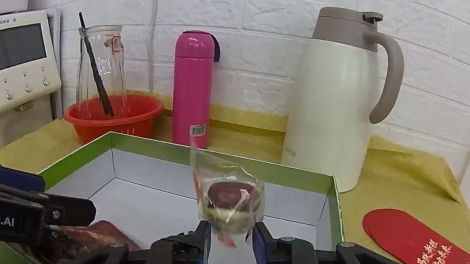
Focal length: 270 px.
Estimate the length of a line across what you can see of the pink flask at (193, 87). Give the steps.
True size: about 6.2 cm
Opposite edges: (173, 85), (211, 90)
Size in pixels = sqrt((211 - 173)^2 + (90 - 85)^2) = 38 px
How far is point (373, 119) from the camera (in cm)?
30.9
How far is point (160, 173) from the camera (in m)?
0.329
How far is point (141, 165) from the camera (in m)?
0.333
